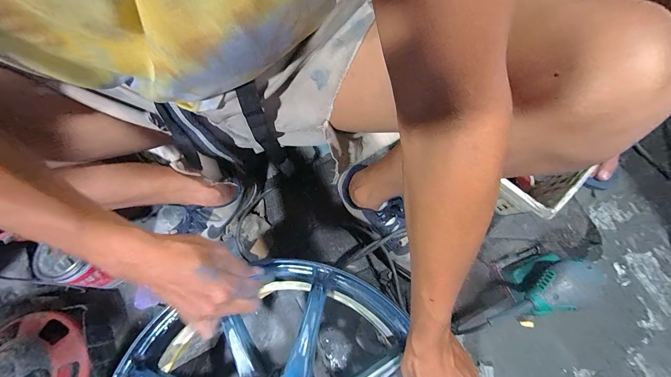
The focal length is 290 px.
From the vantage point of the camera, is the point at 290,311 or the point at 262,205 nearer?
the point at 290,311

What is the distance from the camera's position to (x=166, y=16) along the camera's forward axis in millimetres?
189

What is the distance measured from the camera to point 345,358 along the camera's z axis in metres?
0.51

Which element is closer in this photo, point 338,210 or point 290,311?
point 290,311

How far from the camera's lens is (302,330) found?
1.166 ft

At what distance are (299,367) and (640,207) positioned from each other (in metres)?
0.73

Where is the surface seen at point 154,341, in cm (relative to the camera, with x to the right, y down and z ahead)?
(-23.6, 20.0, 37.4)

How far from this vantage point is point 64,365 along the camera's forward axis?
469 millimetres

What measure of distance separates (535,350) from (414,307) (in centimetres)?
40.1

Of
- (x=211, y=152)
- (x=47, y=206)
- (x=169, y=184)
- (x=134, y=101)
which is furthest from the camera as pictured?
(x=169, y=184)

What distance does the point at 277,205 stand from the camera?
61.6cm

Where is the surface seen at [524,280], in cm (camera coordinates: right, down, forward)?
(32.9, 16.0, 49.9)

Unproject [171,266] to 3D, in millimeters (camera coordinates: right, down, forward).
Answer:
(-166, 79, 290)

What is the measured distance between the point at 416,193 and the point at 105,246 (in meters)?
0.29

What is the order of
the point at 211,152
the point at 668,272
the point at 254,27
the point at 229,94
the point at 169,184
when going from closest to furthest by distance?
the point at 254,27 → the point at 229,94 → the point at 211,152 → the point at 169,184 → the point at 668,272

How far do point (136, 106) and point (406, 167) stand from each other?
0.35 meters

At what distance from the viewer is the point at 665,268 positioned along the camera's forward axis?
54.4 centimetres

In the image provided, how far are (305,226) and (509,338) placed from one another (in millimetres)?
433

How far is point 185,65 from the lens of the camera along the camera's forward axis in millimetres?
236

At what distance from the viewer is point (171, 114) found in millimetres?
359

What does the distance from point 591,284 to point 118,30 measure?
2.118ft

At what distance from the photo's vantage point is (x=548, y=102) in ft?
0.60

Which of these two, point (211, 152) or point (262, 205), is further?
point (262, 205)
